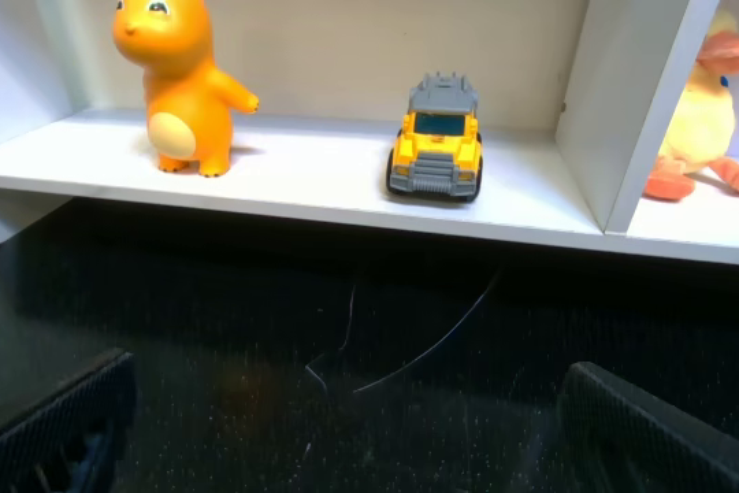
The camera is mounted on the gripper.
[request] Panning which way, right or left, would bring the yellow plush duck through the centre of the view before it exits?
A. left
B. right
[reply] B.
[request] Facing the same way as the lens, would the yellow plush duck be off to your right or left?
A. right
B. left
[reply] A.
